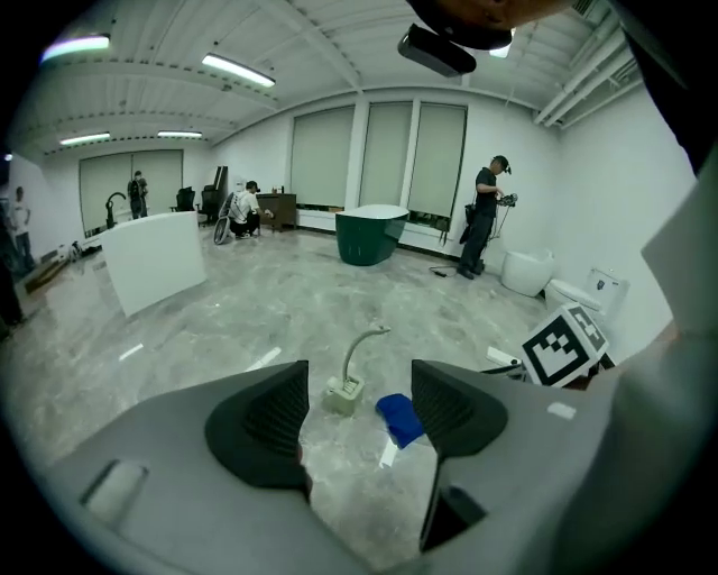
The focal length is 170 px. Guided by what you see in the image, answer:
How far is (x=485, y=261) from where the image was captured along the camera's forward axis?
2.406 metres

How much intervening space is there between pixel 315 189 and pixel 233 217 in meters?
1.821

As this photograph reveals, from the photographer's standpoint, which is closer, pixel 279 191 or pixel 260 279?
pixel 260 279

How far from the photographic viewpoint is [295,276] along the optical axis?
120.2 cm

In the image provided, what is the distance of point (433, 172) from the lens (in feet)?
7.957

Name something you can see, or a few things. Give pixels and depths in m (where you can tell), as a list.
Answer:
- floor [223,327]: 0.618 m
- cloth [398,420]

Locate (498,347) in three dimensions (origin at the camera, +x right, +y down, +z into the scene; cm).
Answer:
(71.4, 34.2, 72.3)

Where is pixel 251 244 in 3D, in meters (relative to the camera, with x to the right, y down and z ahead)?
(-1.564, -0.545, 2.088)

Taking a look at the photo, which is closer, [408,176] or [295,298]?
[295,298]

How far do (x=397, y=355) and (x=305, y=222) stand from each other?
3.743m

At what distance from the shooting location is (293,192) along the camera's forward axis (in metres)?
3.610

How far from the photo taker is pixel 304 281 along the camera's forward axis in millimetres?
1141

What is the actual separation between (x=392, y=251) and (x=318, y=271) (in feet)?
3.591

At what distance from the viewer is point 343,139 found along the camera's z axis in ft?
9.048

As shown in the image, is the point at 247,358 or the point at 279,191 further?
the point at 279,191

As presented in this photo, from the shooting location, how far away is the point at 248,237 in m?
2.494

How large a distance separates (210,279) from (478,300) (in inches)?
82.96

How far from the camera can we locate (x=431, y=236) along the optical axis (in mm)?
2677
